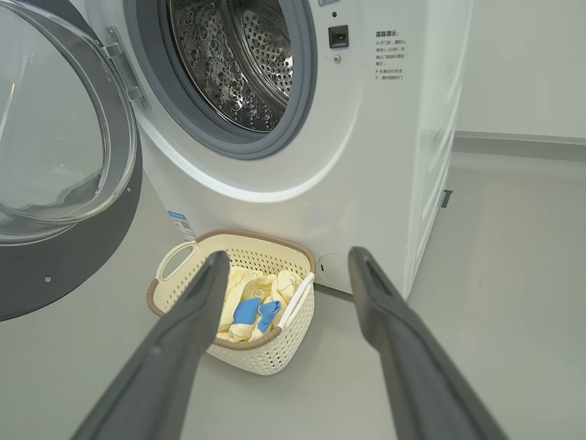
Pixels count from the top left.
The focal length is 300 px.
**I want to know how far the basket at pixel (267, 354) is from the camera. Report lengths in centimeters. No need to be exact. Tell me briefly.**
Measured from the camera, the basket at pixel (267, 354) is 45 cm away.

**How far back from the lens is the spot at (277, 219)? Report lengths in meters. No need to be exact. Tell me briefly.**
The spot at (277, 219) lies at roughly 0.55 m from the camera.

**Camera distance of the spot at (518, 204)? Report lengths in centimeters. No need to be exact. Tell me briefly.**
Looking through the camera, the spot at (518, 204) is about 73 cm away.

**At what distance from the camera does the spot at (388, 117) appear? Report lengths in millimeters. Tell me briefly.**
The distance between the lens and the spot at (388, 117) is 336 mm.

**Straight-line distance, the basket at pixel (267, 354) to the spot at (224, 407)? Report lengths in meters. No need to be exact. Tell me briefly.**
The straight-line distance between the basket at pixel (267, 354) and the spot at (224, 407) is 0.15 m.

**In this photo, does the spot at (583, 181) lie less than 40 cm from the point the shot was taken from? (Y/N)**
N

